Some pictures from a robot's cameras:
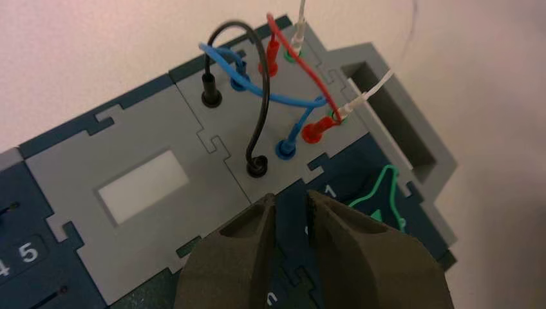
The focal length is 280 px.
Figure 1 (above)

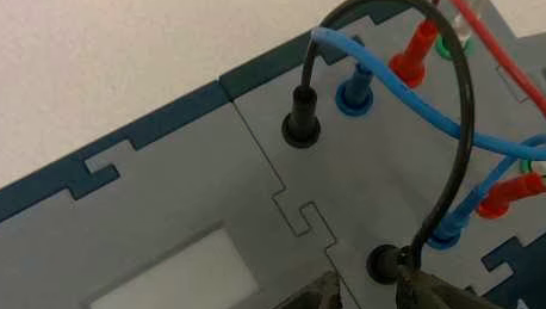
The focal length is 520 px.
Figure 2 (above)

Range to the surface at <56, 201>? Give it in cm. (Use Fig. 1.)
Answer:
Roughly 16.1 centimetres
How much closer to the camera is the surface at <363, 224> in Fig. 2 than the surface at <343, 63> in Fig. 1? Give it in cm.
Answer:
3.4 centimetres
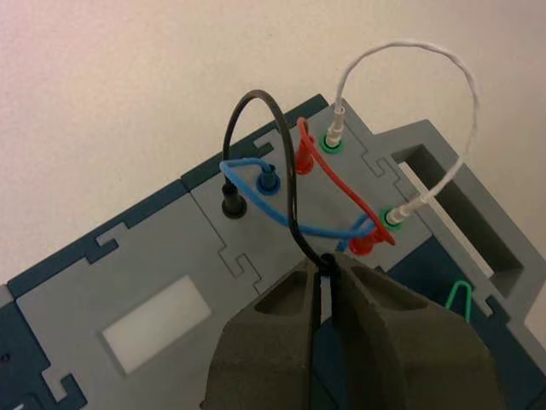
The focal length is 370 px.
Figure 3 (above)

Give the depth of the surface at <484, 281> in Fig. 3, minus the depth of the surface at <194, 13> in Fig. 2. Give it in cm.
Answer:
-9.3 centimetres
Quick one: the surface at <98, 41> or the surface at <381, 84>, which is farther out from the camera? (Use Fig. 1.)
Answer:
The surface at <98, 41>
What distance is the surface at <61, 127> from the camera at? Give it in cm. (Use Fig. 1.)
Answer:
Roughly 16.9 centimetres
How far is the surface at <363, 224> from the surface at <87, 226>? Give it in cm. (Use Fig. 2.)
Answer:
Roughly 9.1 centimetres
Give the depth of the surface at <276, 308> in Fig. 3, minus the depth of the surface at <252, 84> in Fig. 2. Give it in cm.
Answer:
-9.7 centimetres
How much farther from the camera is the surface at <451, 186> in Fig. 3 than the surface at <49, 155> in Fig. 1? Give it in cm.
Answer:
5.2 centimetres
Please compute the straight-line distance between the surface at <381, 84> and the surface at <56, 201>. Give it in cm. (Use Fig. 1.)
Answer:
Roughly 20.0 centimetres
